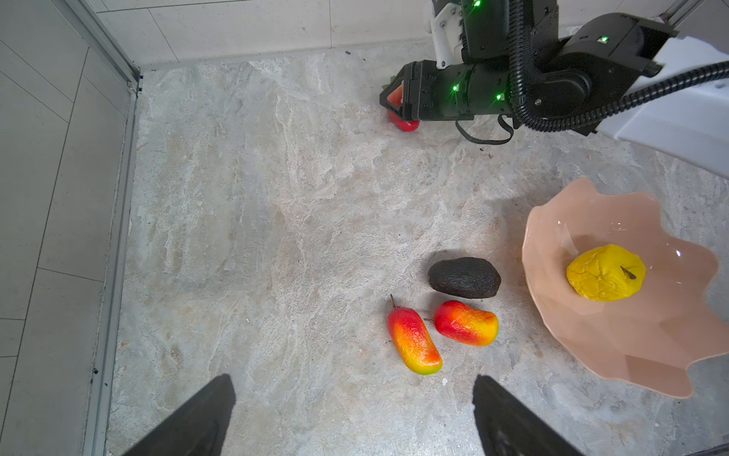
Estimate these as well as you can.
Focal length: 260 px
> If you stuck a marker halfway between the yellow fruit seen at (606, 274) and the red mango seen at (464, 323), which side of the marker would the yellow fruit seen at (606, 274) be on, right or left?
Right
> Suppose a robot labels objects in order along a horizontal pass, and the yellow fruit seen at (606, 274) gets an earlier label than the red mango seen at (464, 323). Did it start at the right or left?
Right
